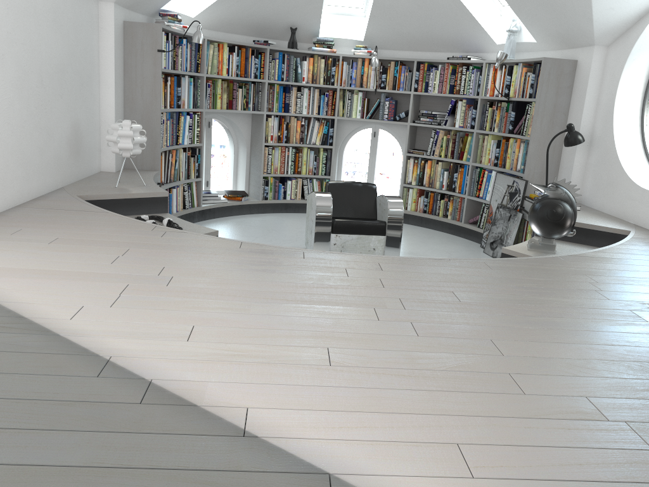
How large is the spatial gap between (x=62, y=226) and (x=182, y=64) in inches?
123

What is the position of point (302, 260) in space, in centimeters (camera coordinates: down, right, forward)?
(17, -12, 289)

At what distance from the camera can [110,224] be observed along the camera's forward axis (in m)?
3.31

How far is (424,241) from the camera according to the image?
6427 millimetres

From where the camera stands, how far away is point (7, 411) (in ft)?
4.62

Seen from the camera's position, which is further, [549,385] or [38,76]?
[38,76]

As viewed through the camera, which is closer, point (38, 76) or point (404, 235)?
point (38, 76)

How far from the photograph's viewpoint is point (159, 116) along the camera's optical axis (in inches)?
211

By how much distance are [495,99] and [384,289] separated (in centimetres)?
434

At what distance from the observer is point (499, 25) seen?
636 centimetres

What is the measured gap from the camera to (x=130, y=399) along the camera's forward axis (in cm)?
151

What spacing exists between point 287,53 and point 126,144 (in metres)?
3.37

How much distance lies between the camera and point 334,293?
2.44 metres

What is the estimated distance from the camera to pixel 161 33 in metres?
5.18

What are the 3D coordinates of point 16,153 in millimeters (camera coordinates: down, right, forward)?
(-460, -1943, 3547)

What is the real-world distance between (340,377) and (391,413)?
225mm

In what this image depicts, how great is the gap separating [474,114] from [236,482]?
19.5ft

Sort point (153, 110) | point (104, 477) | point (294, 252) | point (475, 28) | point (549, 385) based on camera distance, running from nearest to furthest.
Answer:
point (104, 477) → point (549, 385) → point (294, 252) → point (153, 110) → point (475, 28)

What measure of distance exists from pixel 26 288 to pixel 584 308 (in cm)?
236

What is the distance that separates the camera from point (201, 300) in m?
2.24

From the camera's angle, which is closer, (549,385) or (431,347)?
(549,385)

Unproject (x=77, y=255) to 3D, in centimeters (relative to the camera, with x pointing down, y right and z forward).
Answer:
(14, -118, 268)

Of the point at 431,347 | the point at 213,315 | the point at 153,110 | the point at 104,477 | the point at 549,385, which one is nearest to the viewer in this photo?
the point at 104,477
